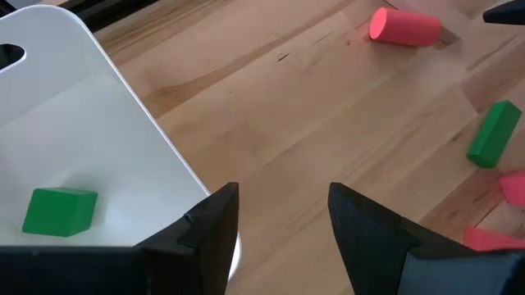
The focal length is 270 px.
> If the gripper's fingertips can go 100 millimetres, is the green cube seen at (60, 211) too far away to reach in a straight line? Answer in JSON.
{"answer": true}
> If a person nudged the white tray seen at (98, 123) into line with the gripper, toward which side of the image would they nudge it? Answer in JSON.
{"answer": "right"}
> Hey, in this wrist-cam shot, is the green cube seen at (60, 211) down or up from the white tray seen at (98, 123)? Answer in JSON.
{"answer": "down"}
